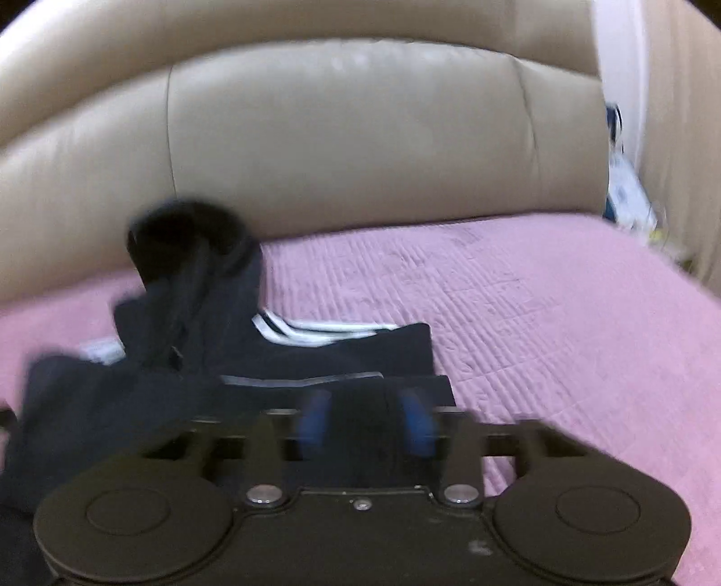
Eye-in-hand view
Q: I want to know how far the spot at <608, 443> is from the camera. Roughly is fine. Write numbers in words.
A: eight inches
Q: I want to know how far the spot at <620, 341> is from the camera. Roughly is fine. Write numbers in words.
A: twelve inches
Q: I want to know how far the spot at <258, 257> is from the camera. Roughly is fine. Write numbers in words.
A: eighteen inches
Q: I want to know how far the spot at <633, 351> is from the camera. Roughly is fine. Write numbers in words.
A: eleven inches
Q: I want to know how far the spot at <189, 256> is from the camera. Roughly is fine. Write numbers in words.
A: seventeen inches
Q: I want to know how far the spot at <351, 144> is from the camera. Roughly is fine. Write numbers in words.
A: twenty inches
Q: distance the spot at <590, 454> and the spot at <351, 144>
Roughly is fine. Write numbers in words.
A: twenty-one inches
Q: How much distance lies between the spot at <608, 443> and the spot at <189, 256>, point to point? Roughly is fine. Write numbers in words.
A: twenty-two inches
